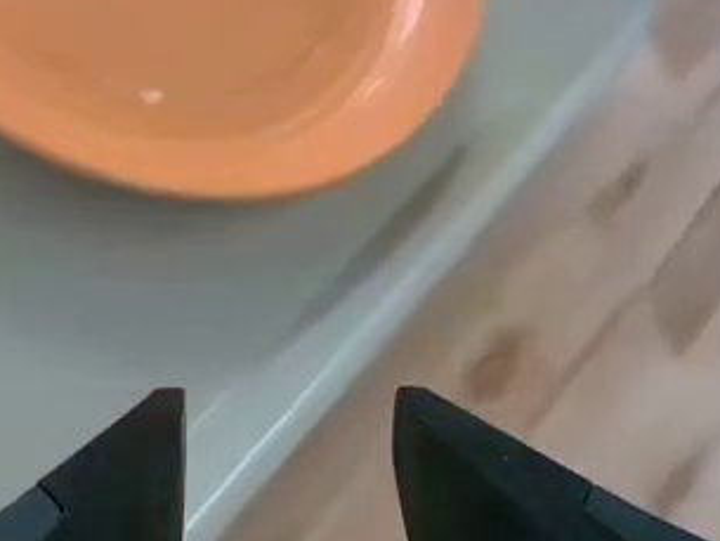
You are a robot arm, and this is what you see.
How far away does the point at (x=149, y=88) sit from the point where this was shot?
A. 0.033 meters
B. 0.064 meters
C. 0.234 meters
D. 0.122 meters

C

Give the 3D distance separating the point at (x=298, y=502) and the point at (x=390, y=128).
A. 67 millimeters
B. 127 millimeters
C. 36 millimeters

B

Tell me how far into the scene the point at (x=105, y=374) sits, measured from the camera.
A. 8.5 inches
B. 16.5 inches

A

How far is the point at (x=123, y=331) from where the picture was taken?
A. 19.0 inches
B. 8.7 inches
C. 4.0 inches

B

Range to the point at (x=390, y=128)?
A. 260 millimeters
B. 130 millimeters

A

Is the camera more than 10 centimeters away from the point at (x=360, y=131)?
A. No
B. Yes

B

